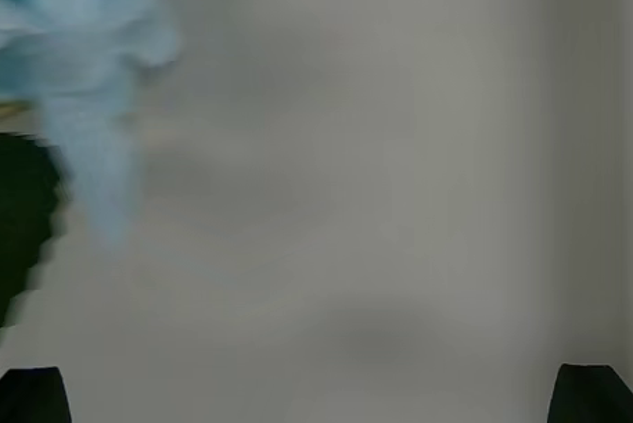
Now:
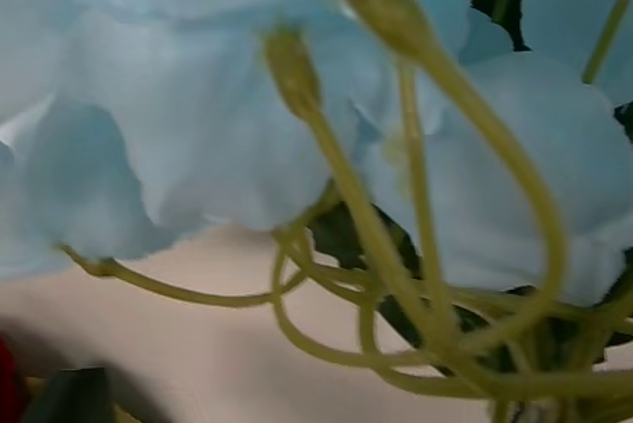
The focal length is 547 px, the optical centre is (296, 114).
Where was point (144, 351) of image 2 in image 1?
out of view
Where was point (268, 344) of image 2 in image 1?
out of view
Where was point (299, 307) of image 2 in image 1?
out of view
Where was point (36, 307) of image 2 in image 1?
out of view
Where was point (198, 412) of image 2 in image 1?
out of view
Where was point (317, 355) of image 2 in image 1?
out of view
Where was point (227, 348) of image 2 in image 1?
out of view
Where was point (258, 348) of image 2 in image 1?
out of view
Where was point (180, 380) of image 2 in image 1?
out of view
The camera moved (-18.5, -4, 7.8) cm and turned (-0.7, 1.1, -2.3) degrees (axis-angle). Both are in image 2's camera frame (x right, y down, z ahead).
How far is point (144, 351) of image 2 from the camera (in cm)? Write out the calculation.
Match in image 1: out of view, so can't triangulate
Estimated depth ≈ 14.2 cm
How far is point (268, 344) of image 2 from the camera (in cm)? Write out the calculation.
Match in image 1: out of view, so can't triangulate
Estimated depth ≈ 13.4 cm
